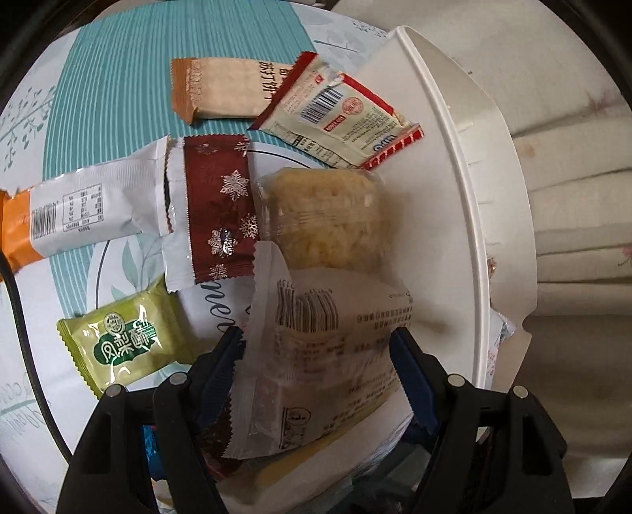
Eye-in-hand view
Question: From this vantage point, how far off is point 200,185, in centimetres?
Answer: 10.6 centimetres.

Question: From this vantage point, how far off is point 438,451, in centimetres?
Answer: 4.5 centimetres.

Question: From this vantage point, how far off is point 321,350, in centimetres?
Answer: 9.4 centimetres.

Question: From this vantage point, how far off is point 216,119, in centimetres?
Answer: 12.3 centimetres.

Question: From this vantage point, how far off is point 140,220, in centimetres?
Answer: 9.4 centimetres.

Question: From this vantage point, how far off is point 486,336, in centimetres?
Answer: 10.8 centimetres.

